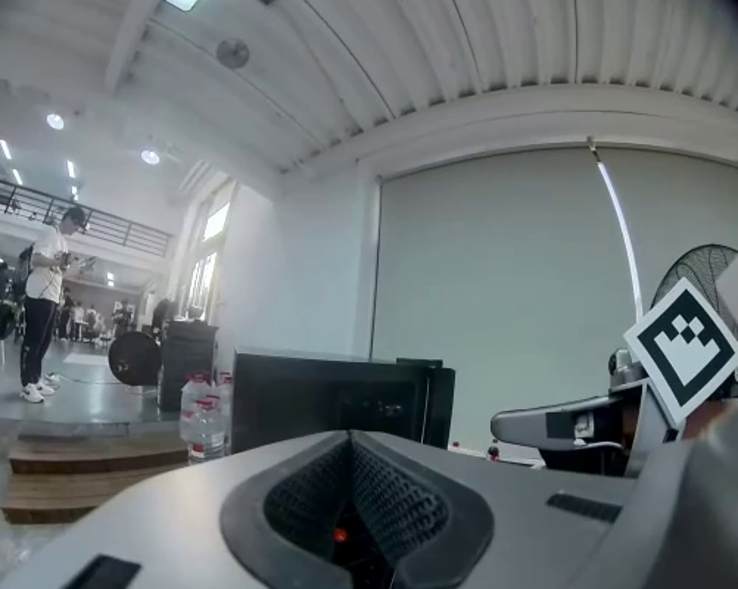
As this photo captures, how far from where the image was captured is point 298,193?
2.48 meters

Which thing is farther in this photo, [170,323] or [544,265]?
[170,323]

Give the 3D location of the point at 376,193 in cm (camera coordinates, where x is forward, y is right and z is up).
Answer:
(216.2, 8.2, 100.7)

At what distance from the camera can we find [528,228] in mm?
1449

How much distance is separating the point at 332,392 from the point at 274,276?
2.17 m

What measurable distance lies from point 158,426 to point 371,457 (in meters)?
2.43

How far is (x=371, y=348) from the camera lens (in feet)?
5.89

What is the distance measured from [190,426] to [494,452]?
2100 mm

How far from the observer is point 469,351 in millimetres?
1449

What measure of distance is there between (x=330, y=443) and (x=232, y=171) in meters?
2.90

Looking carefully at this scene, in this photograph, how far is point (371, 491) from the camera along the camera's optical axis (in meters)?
0.08

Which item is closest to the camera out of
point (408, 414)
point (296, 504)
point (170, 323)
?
point (296, 504)

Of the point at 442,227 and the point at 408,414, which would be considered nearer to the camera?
the point at 408,414

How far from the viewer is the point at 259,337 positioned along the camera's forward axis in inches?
84.94

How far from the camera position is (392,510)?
0.210 feet

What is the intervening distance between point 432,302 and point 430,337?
0.877 feet

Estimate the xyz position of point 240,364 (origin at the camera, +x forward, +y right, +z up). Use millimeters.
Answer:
(294, -195, -104)

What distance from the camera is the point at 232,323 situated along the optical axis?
2.50 metres

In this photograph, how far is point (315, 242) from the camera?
2100 millimetres

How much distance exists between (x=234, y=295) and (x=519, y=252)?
3052mm

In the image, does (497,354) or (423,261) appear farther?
(423,261)

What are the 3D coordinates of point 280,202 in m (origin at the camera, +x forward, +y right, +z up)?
(2.631, -1.093, 1.193)

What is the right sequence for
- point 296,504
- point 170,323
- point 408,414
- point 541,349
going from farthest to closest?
point 170,323, point 541,349, point 408,414, point 296,504
